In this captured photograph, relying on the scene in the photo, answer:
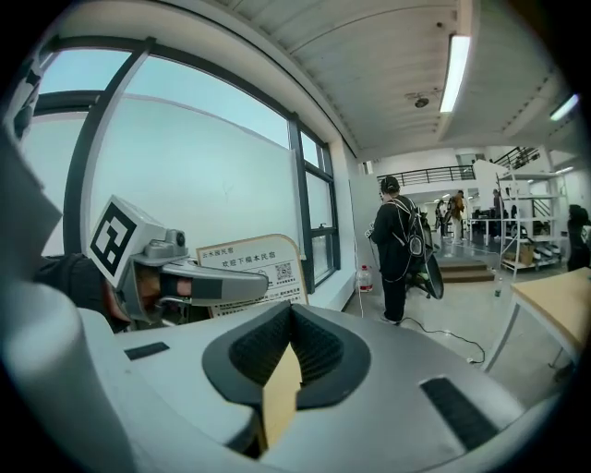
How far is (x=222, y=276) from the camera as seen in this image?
0.12m

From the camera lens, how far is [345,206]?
205.2cm

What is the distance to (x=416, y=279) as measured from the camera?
172.1 centimetres

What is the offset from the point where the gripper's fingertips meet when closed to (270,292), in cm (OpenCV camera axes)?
(-1.8, 1.1, 4.4)

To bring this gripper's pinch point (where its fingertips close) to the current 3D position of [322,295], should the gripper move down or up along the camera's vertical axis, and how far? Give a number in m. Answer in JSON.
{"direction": "down", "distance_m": 0.584}

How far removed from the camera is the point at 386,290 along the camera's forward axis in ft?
4.09

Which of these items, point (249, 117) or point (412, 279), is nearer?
point (249, 117)

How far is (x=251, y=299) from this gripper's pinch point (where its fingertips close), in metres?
0.05

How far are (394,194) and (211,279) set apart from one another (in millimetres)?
1571

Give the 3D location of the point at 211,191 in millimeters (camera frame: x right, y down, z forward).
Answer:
(-508, -277, 782)

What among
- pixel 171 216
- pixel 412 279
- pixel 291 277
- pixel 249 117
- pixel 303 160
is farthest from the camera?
pixel 412 279

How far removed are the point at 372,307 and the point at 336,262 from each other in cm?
85.6

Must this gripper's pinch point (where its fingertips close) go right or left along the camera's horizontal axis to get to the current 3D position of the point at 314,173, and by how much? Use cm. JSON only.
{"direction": "right", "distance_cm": 30.0}

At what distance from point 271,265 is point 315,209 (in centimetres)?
168.2

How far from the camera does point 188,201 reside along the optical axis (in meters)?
0.68

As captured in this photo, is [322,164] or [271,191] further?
[322,164]

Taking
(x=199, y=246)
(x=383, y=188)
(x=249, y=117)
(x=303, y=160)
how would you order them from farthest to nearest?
(x=303, y=160)
(x=383, y=188)
(x=249, y=117)
(x=199, y=246)

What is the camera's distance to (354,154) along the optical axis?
107.37 inches

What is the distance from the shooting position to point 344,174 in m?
2.02

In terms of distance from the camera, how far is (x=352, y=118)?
1.81m

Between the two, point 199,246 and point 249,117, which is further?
point 249,117

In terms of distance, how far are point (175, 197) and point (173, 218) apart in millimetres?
119

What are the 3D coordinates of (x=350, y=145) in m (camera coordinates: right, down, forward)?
(1.165, -1.810, 2.392)

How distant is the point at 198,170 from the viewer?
712 mm

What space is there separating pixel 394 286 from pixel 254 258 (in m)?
1.56

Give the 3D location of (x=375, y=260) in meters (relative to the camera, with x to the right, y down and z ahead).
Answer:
(1.155, 0.349, 1.759)

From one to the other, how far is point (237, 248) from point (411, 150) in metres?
3.75
